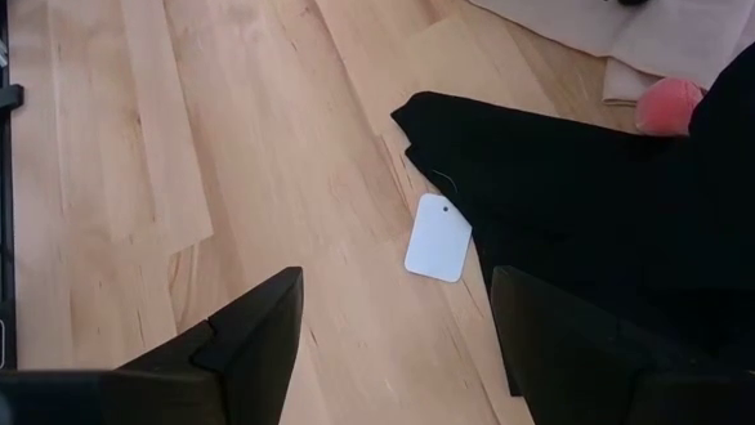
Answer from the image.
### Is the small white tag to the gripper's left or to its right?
My answer: right.

